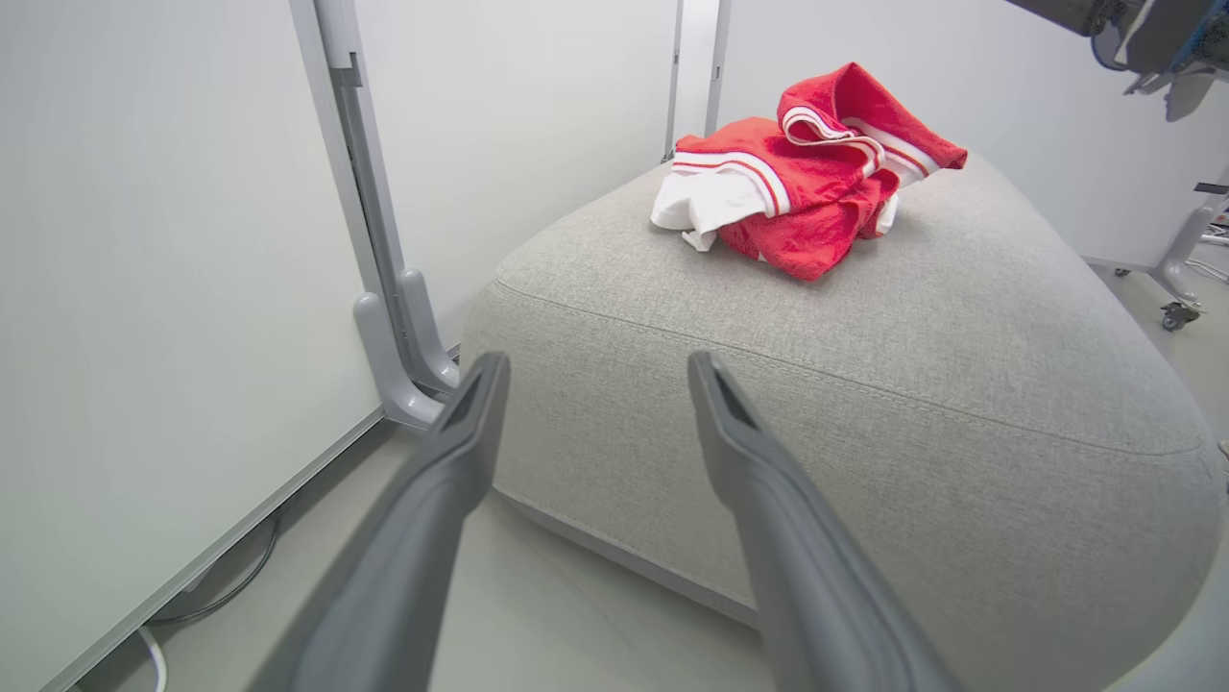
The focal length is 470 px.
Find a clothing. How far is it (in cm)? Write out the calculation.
Location: (807, 182)
Edge pixels: (692, 247), (902, 106)
Size in pixels = sqrt((902 - 692)^2 + (247 - 106)^2) = 253 px
Physical size ≈ 20.3 cm
Depth = focal length * physical size / size in pixels = 470 * 20.3 / 253 = 37.7 cm
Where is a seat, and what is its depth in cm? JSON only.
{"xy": [913, 383], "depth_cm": 28.2}
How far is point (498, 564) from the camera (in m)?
0.542
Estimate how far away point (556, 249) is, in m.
0.435
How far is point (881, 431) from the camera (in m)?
0.281
